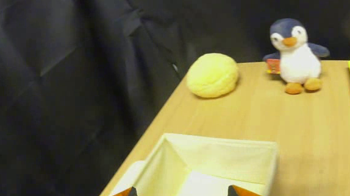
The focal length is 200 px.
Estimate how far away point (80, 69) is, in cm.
82.4
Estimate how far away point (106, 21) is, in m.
0.862
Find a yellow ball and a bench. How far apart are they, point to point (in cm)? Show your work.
Yellow ball: pixel (212, 76), depth ~ 57.0 cm
Bench: pixel (331, 150), depth ~ 32.4 cm
Gap in the image plane ~ 30.7 cm
Depth gap = 57.0 - 32.4 = 24.6 cm
Distance = sqrt(gap in the image plane**2 + depth gap**2) = sqrt(30.7**2 + 24.6**2) = 39.3 cm
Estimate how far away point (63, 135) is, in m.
0.759
